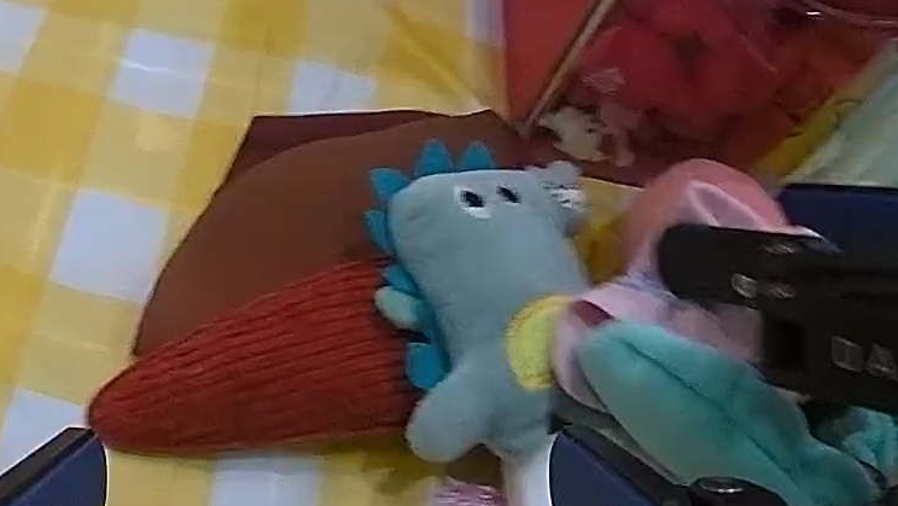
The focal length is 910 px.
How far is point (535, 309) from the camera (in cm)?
21.5
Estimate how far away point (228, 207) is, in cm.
25.0
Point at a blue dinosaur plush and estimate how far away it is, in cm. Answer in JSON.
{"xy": [487, 268], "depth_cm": 21.9}
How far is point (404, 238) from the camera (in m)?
0.226
